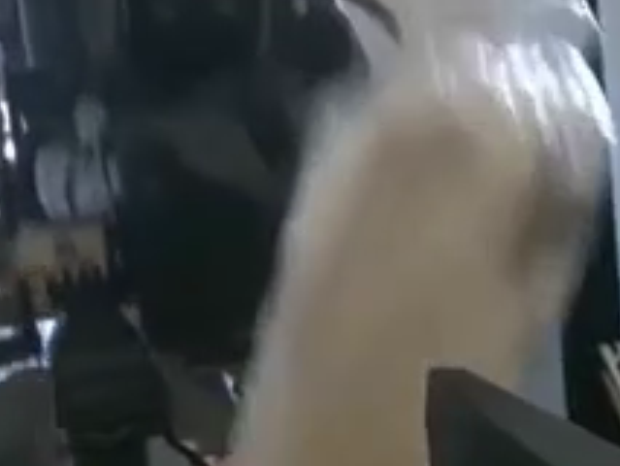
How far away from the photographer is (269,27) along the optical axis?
271mm

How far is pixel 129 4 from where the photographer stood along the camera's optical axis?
9.79 inches

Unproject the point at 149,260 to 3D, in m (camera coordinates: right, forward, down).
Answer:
(-0.039, 0.226, 0.007)

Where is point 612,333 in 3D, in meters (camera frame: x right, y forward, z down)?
(0.213, 0.714, 0.072)

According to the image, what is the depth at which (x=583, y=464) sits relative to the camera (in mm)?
85

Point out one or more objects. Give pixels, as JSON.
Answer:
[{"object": "packet", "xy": [414, 260]}]

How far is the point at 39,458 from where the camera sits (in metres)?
0.088

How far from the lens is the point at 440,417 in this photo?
10.4 cm

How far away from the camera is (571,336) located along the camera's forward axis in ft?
2.367

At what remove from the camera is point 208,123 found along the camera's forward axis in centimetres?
23.6

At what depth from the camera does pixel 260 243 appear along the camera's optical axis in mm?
218

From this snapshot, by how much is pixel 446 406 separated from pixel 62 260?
15.2 centimetres
